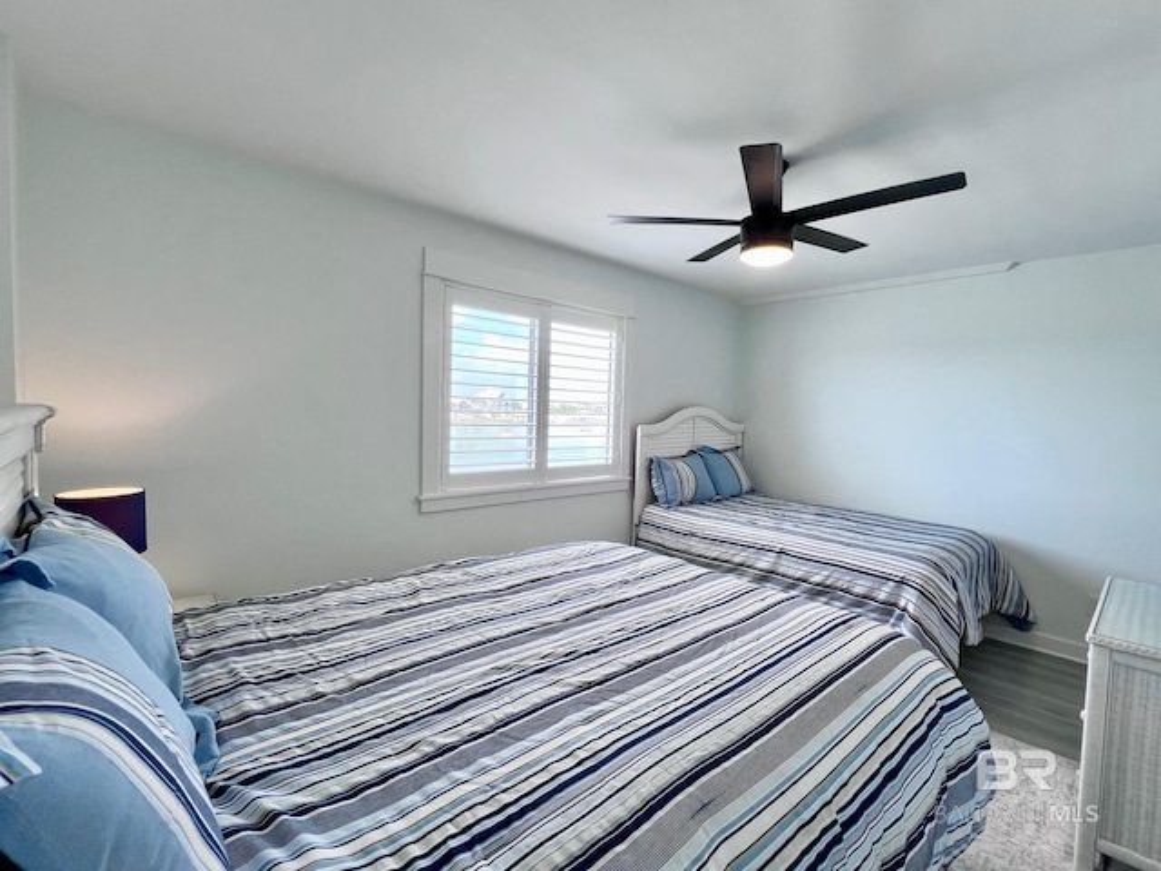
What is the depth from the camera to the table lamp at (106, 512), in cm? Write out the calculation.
Edge pixels: (53, 503), (146, 503)
Actual span across the view ≈ 29.7 cm
Span in the image = 146 − 53 = 93 px
Focal length ≈ 510 px
Depth = focal length × actual span ÷ span in the image = 510 × 29.7 ÷ 93 = 162.9 cm
